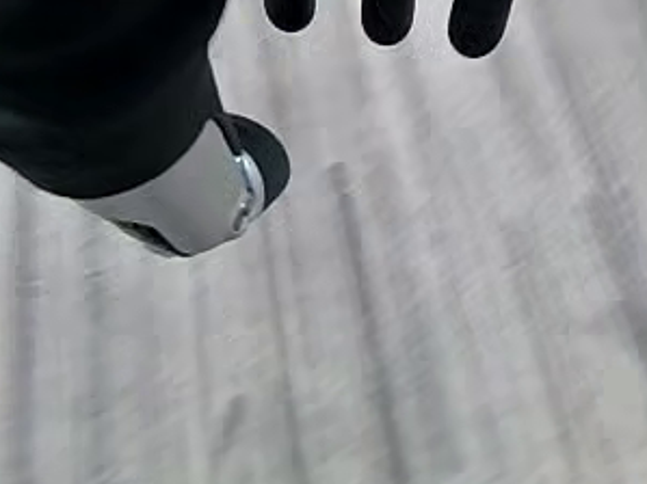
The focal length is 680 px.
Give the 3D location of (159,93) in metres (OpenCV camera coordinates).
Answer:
(-0.018, -0.016, 0.072)

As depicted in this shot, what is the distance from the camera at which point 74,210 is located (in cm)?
56.5

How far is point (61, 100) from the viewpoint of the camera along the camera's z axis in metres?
0.07

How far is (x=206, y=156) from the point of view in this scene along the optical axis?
0.09 meters

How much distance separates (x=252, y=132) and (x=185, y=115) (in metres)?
0.03

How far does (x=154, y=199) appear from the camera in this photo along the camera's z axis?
0.288 ft

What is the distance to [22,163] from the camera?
76mm

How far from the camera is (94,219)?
560mm

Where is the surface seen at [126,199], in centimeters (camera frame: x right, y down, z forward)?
(-2.5, -0.6, 8.6)

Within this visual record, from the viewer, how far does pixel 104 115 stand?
6.9cm

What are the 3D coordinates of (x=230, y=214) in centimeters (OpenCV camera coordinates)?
(-1.4, -0.4, 10.1)

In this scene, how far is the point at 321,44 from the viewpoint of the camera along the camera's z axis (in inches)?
22.28

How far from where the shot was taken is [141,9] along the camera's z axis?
63 mm
